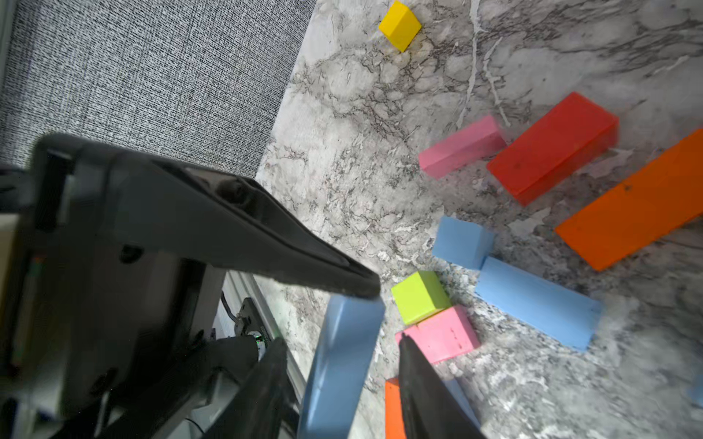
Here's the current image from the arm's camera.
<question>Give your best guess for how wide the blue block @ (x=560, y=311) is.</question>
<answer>Approx. 1.1 in.</answer>
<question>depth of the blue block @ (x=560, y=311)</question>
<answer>Approx. 5.7 in.</answer>
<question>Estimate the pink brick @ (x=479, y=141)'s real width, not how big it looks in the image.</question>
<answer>Approx. 1.1 in.</answer>
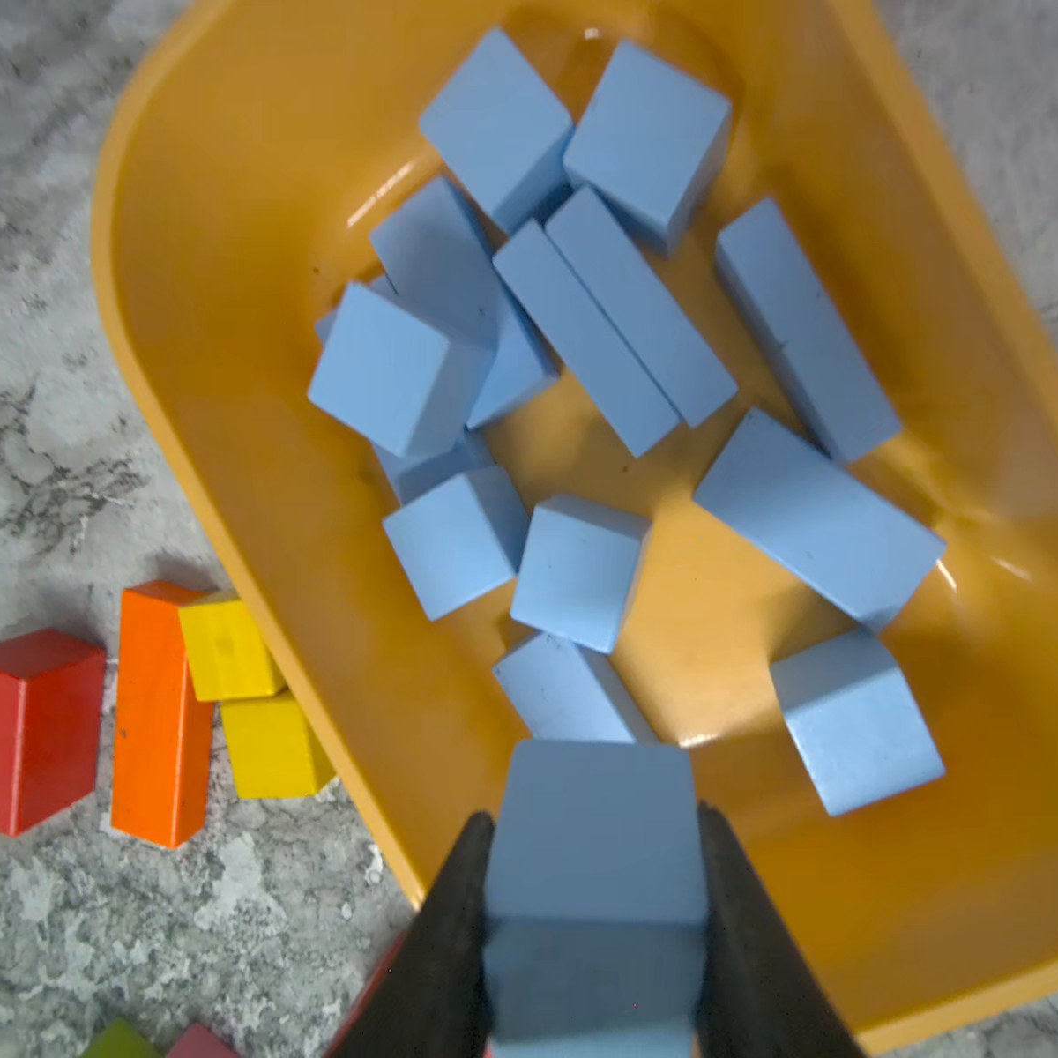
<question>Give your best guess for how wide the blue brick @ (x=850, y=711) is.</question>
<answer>Approx. 1.2 in.</answer>
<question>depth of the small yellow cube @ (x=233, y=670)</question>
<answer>Approx. 7.4 in.</answer>
